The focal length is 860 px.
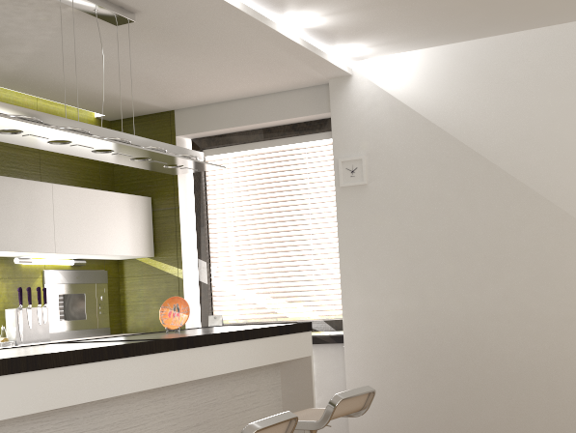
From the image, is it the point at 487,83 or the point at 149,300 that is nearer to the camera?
the point at 487,83

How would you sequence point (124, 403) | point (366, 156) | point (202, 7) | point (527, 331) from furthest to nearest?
point (366, 156) > point (527, 331) > point (202, 7) > point (124, 403)

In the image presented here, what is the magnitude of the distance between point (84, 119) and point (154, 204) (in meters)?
0.78

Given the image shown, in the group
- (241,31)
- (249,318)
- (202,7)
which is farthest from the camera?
(249,318)

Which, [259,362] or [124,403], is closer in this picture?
[124,403]

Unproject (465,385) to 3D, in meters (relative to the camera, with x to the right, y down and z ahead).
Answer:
(1.06, 1.01, 5.06)

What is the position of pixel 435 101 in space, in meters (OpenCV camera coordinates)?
(0.90, -0.70, 5.26)

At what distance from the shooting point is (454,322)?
511cm

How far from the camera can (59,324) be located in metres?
5.67

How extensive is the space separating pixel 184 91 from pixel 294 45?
1127 mm

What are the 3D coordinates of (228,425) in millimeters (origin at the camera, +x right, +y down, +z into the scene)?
(-312, 1087, 4396)

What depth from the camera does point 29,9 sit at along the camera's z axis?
4.00m

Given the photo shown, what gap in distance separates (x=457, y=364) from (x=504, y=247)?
75 centimetres

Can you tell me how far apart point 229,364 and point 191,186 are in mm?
2478

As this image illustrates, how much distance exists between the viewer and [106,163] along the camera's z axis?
6338 millimetres

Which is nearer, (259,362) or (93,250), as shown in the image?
(259,362)

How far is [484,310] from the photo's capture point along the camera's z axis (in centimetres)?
504

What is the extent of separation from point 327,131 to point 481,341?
5.86ft

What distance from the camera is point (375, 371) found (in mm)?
5310

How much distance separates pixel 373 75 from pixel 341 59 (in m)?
0.23

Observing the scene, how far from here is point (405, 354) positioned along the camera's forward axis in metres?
5.23

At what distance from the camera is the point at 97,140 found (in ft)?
11.9

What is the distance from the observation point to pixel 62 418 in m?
3.27
